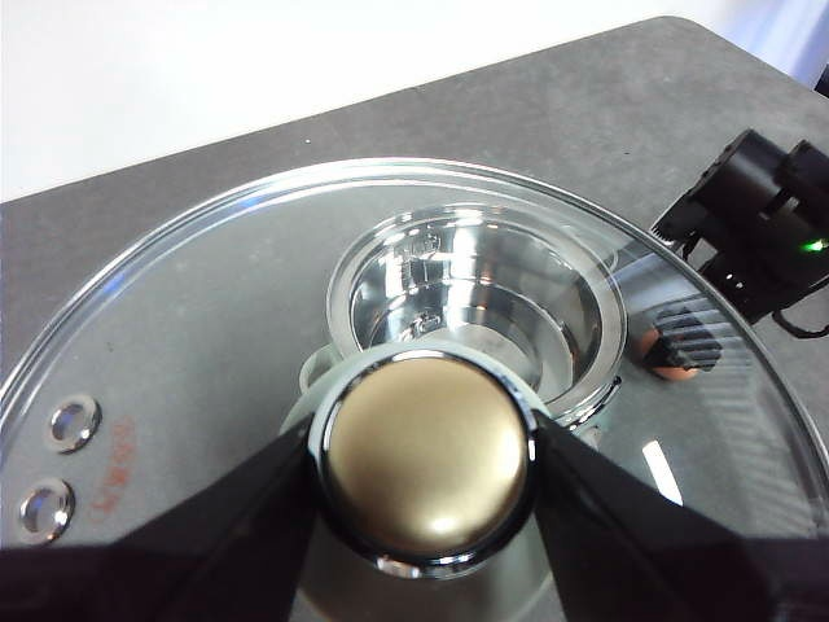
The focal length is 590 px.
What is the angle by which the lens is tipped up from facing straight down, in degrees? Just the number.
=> 39
